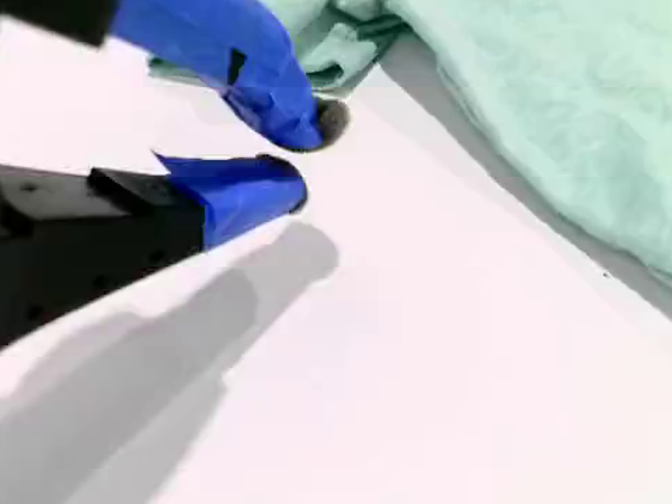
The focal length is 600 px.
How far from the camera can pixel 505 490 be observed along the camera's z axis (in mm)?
121

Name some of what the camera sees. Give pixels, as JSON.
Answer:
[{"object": "t-shirt", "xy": [559, 41]}, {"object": "white counter", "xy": [446, 376]}]

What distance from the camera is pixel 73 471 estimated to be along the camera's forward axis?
0.507 feet

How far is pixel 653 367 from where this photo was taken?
0.126 meters

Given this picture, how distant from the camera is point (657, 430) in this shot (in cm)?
11.9

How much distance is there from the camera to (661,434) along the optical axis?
0.389 ft
